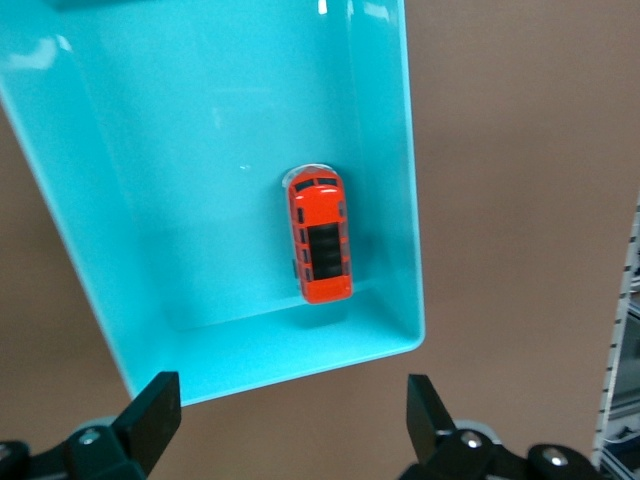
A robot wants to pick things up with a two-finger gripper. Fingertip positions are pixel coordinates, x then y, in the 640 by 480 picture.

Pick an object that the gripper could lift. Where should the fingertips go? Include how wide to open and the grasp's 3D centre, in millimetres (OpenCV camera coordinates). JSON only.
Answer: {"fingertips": [[279, 237], [353, 225]], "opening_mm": 70, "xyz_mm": [-5, -10, 361]}

